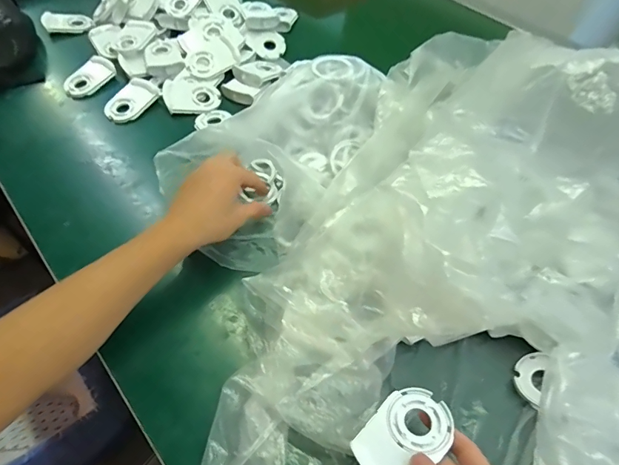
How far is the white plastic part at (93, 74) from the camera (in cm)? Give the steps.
Edge pixels: (69, 96), (110, 60)
Actual span ≈ 8.6 cm
Span in the image = √((110 − 69)² + (96 − 60)²) = 55 px
Focal length ≈ 420 px
Distance = focal length × actual span ÷ span in the image = 420 × 8.6 ÷ 55 = 65.7 cm
